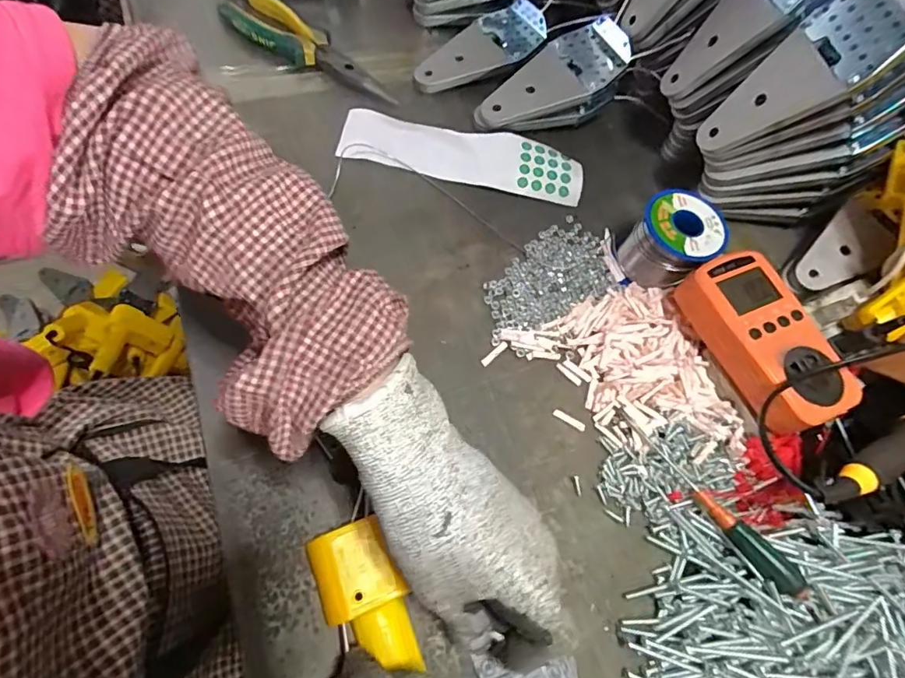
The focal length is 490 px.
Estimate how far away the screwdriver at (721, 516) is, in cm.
33.2
